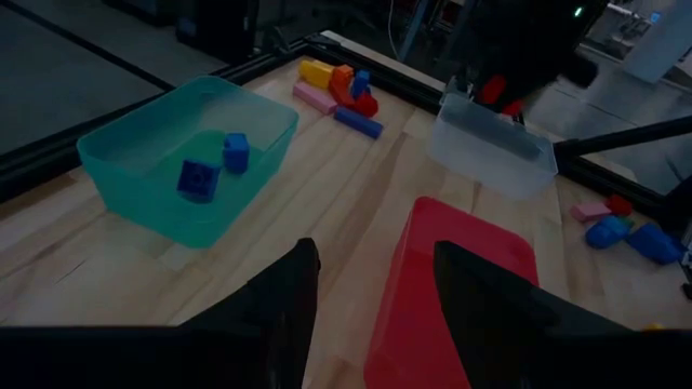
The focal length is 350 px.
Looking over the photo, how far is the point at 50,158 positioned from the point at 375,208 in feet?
1.071

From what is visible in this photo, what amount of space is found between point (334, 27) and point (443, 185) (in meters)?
3.355

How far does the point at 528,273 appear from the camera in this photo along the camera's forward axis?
0.323m

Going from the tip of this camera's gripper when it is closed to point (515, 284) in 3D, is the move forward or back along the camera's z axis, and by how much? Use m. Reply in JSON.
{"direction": "back", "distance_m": 0.034}

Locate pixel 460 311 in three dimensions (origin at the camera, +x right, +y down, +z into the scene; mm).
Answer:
(28, 29, 87)

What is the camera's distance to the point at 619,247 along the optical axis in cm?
51.6

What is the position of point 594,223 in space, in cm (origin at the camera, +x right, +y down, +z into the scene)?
(38.8, 4.0, 54.7)

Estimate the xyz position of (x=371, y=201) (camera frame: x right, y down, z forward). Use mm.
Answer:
(28, 5, 430)

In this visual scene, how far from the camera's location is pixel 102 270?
274 millimetres

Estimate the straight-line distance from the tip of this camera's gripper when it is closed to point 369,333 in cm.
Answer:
21.6

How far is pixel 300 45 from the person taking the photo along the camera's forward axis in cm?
67.7

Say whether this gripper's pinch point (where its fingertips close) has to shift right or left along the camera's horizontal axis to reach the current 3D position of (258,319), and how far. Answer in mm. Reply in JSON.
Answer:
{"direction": "left", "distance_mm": 25}

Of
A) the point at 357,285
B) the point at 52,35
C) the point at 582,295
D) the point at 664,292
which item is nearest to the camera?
the point at 357,285

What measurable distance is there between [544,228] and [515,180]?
78 mm

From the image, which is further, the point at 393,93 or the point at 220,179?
the point at 393,93

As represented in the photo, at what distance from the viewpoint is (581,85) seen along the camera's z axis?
39.9 centimetres

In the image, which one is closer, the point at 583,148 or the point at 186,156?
the point at 186,156

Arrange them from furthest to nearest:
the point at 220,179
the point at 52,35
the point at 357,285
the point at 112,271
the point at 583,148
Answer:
the point at 52,35 → the point at 583,148 → the point at 220,179 → the point at 357,285 → the point at 112,271

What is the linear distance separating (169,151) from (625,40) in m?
5.504

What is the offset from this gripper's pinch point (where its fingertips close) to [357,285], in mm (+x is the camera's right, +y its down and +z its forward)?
(-2, 65, 224)

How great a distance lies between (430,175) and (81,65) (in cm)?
220.6

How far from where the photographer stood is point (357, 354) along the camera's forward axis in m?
0.285

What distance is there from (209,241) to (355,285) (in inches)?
5.48

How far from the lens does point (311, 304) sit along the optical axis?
0.299 feet

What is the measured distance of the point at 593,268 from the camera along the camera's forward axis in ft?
1.515

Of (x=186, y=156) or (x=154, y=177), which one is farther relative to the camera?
(x=186, y=156)

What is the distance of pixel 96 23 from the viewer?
2254mm
